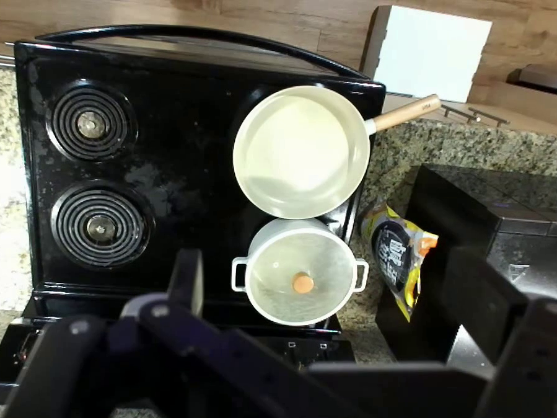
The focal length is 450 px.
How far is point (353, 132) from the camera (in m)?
0.962
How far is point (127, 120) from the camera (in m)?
0.956
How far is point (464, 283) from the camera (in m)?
0.148
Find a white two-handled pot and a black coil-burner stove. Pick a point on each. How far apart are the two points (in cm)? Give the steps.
White two-handled pot: at (301, 271), depth ≈ 100.4 cm
Black coil-burner stove: at (132, 109), depth ≈ 94.9 cm
Gap in the image plane ≈ 49.8 cm
Depth gap = 100.4 - 94.9 = 5.5 cm
Total distance = √(gap in the image plane² + depth gap²) = √(49.8² + 5.5²) = 50.1 cm
